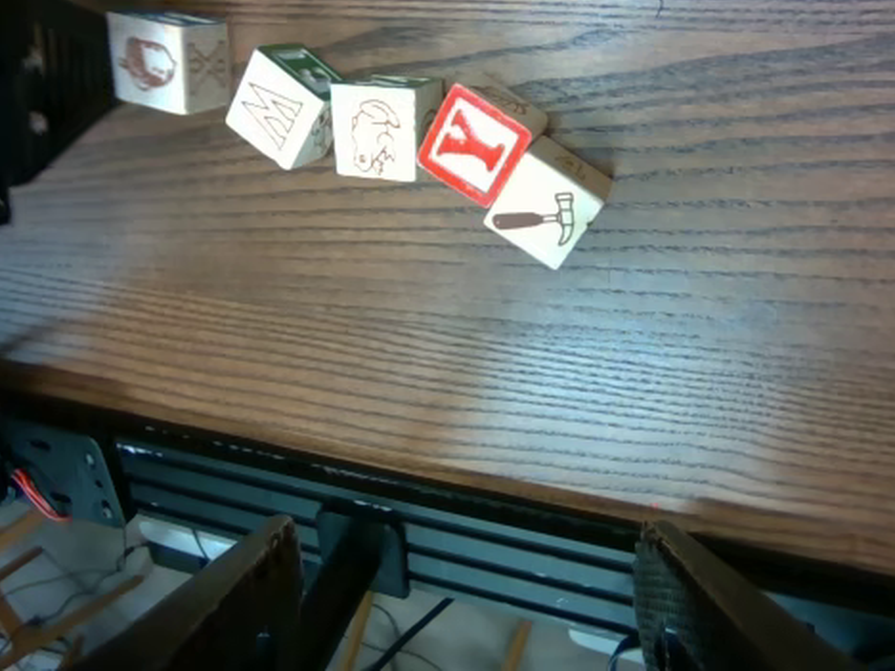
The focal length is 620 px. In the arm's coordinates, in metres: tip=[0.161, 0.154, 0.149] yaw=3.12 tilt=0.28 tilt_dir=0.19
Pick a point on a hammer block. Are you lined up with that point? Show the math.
Hammer block: at (544, 211)
Spot straight below the gripper: (573, 254)
Error right in the picture ≈ -0.011 m
Error up in the picture ≈ 0.014 m
Picture right, in the arm's axes = (cos(yaw), sin(yaw)) = (cos(3.12), sin(3.12)) = (-1.000, 0.022)
Picture up, in the arm's axes = (-sin(yaw), cos(yaw)) = (-0.022, -1.000)
Move = error right × picture right + error up × picture up = -0.011 × (-1.000, 0.022) + 0.014 × (-0.022, -1.000) = (0.011, -0.014) m
Target = tip + move = (0.161, 0.154) + (0.011, -0.014) = (0.172, 0.140) m
Length of the move = √(0.011² + (-0.014)²) = 0.018 m
Lined up (within 0.02 m)? 0.018 < 0.02, so yes
